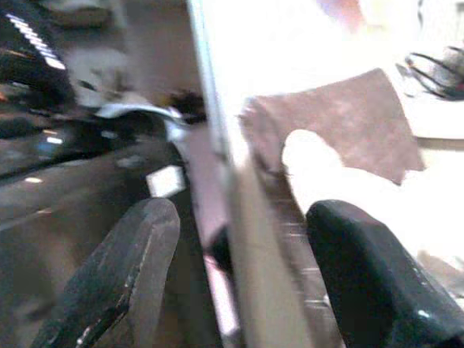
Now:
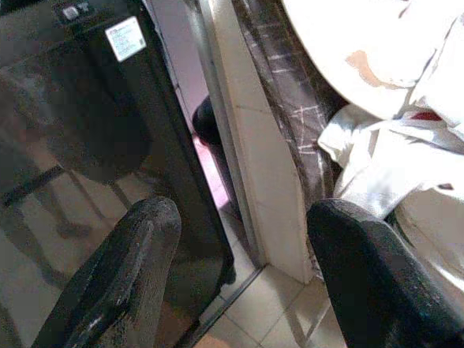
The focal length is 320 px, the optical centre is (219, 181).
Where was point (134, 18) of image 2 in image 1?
[171, 166]
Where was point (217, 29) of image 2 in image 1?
[240, 182]
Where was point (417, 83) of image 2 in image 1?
hidden
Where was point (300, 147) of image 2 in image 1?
[308, 301]
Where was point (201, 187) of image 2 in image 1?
[209, 315]
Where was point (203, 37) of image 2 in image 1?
[227, 186]
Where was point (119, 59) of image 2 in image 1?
[154, 198]
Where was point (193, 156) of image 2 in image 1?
[205, 284]
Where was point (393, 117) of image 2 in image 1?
hidden
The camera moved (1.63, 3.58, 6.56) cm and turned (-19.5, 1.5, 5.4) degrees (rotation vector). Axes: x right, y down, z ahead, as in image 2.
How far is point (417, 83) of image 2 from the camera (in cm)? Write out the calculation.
Same point in image 1: hidden, so can't triangulate
Depth by eye ≈ 27.6 cm
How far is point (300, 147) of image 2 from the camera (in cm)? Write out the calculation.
Same point in image 1: (308, 301)
Lens distortion: small
Without the rotation = (308, 301) rotated by (19.5, -1.5, -5.4) degrees = (299, 179)
Shift in y = 179 - 147 = 32 px
Pixels from centre = 179 - 181 = -2 px
Depth = (focal length · move down - pixels from centre · move ahead) / shift = (320 · 3.58 - (-2) · 6.56) / 32 = (1145.6 - (-13.12)) / 32 = 1158.72 / 32 = 36.2 cm
